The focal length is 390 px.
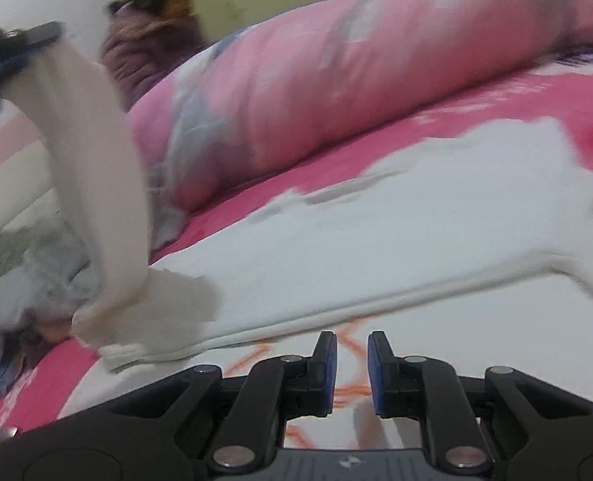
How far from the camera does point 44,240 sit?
1.750ft

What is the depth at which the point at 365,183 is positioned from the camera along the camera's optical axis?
1.386ft

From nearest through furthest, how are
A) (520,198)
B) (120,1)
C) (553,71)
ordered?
1. (520,198)
2. (553,71)
3. (120,1)

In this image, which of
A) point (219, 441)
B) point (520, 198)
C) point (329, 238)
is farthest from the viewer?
point (329, 238)

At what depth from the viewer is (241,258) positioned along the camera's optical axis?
0.410m

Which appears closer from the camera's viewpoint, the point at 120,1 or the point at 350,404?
the point at 350,404

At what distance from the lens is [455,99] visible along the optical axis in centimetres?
53.6

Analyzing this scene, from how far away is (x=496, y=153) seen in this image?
0.317 meters

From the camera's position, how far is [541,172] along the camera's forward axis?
10.03 inches

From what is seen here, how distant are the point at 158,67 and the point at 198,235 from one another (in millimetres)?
589

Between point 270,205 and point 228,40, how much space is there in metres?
0.406

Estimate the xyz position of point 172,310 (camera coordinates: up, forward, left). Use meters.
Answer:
(-0.066, 0.369, 0.122)

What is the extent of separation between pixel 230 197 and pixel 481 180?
0.475 meters

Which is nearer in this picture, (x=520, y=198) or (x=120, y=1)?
(x=520, y=198)

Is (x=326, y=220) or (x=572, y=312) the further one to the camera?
(x=326, y=220)

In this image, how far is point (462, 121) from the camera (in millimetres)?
456

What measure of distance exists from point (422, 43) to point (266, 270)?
40.4cm

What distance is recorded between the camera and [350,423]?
0.583ft

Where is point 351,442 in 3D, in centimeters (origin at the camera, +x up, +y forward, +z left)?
(-9.5, 16.7, -2.4)

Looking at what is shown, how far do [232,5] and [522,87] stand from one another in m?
2.047

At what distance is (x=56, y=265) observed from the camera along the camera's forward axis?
0.531 metres

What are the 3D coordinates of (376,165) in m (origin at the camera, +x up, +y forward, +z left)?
(0.092, 0.464, -0.095)

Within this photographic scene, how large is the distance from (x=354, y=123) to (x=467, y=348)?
1.541 ft
